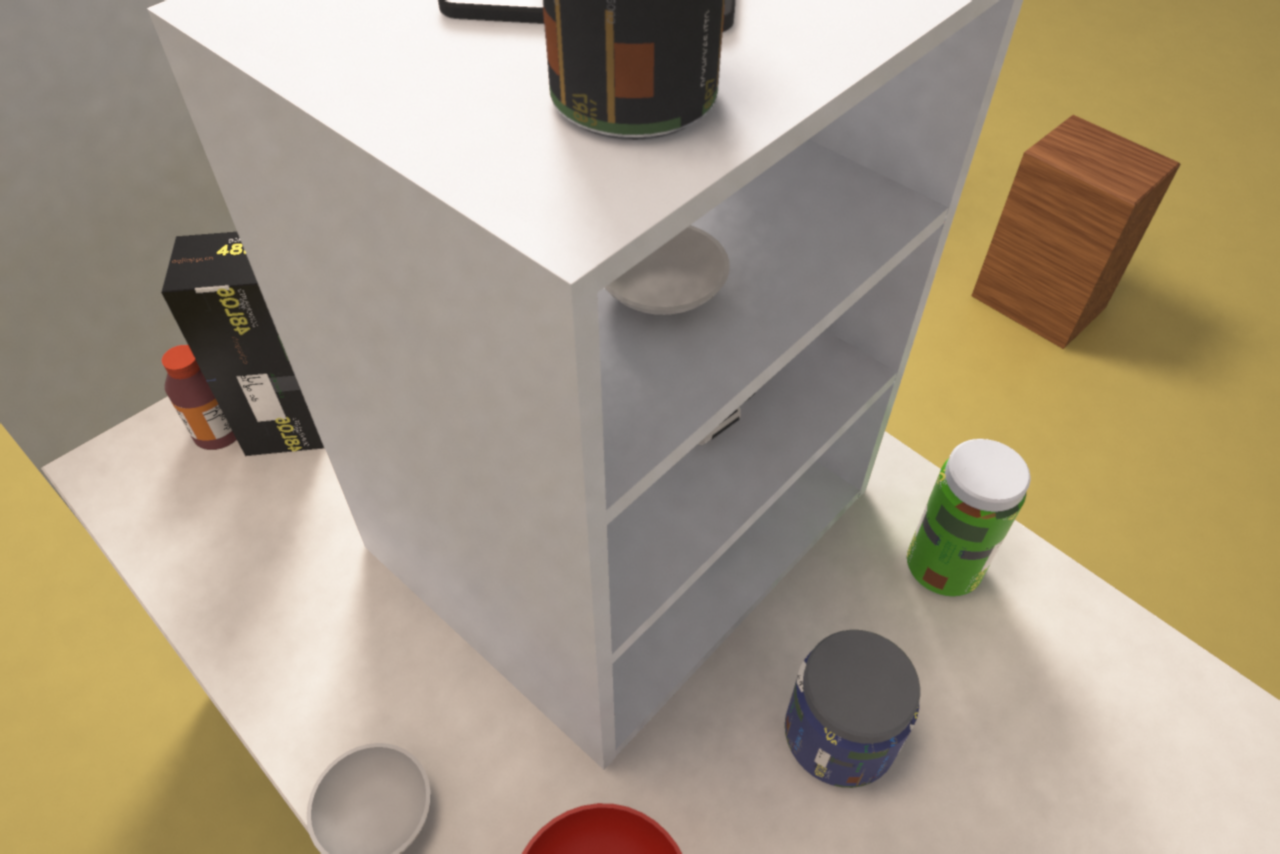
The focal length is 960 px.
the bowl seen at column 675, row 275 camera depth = 582 mm
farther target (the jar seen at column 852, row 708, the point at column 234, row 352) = the point at column 234, row 352
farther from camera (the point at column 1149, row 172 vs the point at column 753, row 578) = the point at column 1149, row 172
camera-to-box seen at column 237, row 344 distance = 804 mm
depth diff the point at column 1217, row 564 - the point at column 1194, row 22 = -1351 mm
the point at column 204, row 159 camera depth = 1129 mm
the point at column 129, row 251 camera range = 1127 mm
